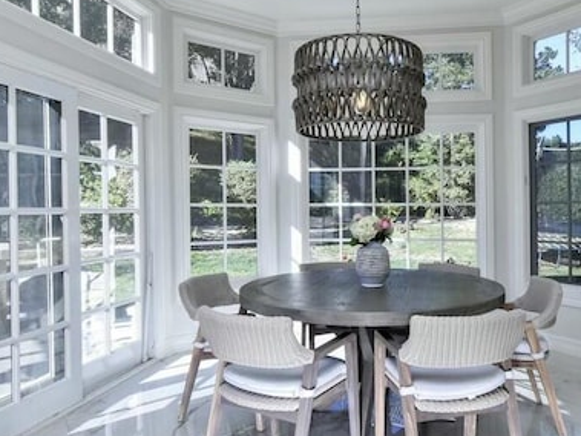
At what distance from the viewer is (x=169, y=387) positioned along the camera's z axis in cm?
328

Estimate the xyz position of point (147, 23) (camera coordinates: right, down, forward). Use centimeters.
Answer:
(-111, -154, 379)

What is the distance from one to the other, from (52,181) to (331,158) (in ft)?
7.77

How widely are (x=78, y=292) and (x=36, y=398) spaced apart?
62 cm

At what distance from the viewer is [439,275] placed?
2971 mm

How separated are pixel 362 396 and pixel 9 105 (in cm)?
244

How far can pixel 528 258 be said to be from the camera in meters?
3.89

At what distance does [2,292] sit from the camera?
258 cm

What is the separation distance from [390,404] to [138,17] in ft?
11.0

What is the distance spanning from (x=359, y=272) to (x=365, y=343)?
0.39m

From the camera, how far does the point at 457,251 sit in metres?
4.17

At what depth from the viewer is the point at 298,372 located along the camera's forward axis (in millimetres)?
2089

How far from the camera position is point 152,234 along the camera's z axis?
3821 millimetres

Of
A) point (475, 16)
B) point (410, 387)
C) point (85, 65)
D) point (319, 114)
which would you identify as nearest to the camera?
point (410, 387)

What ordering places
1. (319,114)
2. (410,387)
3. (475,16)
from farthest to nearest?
(475,16), (319,114), (410,387)

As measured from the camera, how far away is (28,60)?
2.65 m

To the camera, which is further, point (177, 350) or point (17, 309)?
point (177, 350)

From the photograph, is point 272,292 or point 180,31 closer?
point 272,292

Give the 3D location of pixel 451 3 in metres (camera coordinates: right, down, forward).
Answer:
(1.40, -1.86, 3.86)

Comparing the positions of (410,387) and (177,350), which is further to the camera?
(177,350)

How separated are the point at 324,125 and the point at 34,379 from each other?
2.15 m

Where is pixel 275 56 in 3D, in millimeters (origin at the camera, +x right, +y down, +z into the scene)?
(-128, -1527, 4375)

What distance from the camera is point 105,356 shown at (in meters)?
3.44
